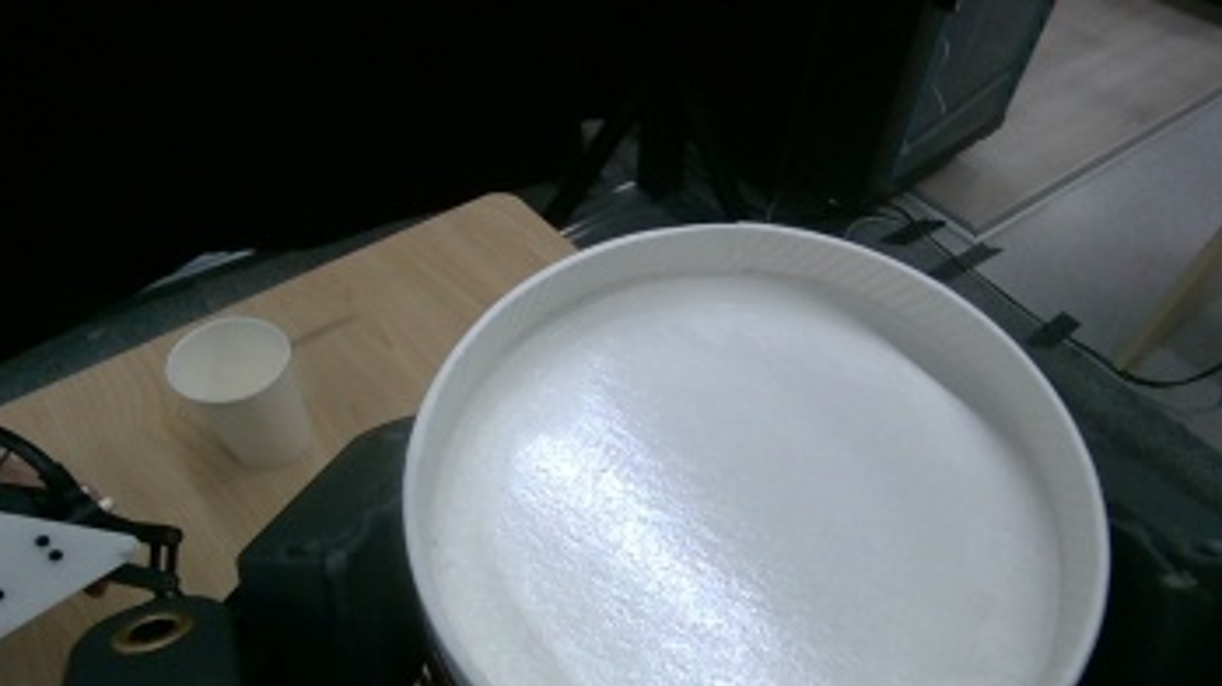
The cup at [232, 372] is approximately 68 mm in width.
